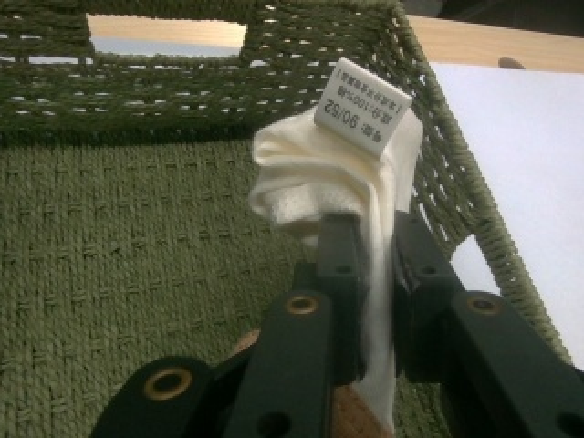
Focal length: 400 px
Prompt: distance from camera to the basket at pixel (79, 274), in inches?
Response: 9.0 inches

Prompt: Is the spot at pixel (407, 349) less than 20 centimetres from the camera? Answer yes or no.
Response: yes

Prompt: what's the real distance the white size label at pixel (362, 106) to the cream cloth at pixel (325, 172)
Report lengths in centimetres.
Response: 2.0 centimetres

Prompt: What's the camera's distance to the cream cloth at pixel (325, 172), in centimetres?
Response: 10.9 centimetres

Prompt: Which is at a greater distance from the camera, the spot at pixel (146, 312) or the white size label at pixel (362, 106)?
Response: the spot at pixel (146, 312)

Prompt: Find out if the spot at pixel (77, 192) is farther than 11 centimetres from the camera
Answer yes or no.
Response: yes

